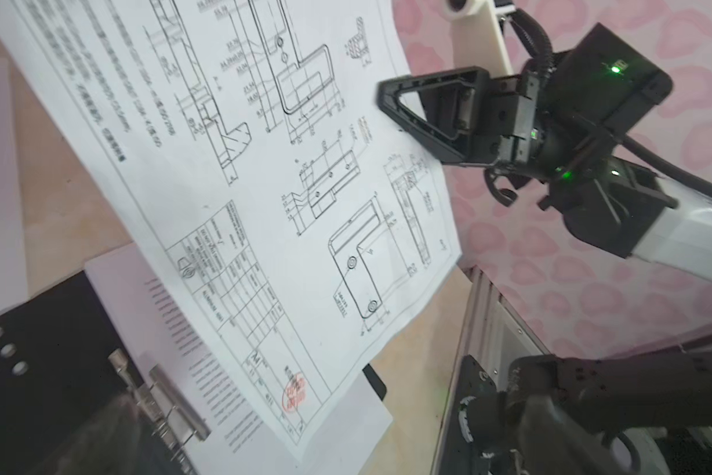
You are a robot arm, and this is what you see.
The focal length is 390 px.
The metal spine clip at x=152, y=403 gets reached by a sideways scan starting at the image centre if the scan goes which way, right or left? Left
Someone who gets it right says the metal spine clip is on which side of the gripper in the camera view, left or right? Left
